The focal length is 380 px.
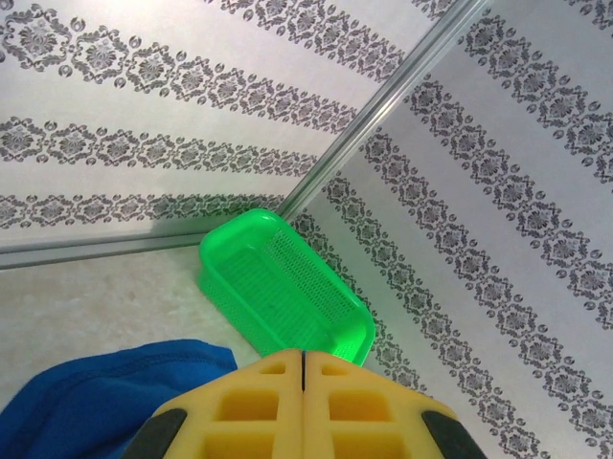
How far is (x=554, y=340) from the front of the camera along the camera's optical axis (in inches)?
24.24

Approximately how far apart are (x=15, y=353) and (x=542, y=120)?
836mm

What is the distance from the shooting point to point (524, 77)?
1.991ft

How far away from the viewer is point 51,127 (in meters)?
0.453

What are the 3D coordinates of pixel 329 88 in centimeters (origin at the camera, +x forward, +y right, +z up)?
(66.6, 5.1, 25.6)

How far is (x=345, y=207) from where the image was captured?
2.820ft

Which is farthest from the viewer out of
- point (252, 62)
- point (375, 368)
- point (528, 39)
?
point (375, 368)

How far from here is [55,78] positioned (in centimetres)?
40.8

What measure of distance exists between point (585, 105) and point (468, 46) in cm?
21.4

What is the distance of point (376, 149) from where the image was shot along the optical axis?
2.605ft

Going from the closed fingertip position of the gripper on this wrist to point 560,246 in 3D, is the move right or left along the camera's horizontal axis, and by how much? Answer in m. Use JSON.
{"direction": "right", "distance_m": 0.417}

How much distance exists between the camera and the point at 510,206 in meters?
0.638

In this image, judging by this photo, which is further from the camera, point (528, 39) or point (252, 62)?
point (528, 39)

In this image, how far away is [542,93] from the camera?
592mm

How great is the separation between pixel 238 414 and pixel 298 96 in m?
0.629

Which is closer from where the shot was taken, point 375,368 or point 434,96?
point 434,96

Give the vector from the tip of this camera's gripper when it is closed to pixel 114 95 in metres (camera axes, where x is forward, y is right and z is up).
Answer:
(0.368, -0.230, 0.205)

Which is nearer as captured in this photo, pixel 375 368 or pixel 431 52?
pixel 431 52

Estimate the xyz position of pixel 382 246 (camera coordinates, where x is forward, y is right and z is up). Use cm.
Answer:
(80.7, 17.6, -2.9)

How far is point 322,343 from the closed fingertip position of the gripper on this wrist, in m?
0.749

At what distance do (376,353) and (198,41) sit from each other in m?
0.696

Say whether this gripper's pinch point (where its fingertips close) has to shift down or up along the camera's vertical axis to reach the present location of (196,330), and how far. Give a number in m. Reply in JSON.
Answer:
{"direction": "down", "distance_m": 0.138}

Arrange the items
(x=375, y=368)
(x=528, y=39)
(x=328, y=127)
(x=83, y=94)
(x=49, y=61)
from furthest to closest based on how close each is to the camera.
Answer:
(x=375, y=368), (x=328, y=127), (x=528, y=39), (x=83, y=94), (x=49, y=61)

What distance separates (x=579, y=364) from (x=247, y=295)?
59.1 cm

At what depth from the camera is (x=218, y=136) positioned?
2.043ft

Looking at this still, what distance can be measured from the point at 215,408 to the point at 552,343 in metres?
0.719

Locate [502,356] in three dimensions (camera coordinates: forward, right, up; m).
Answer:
(0.670, 0.363, -0.222)
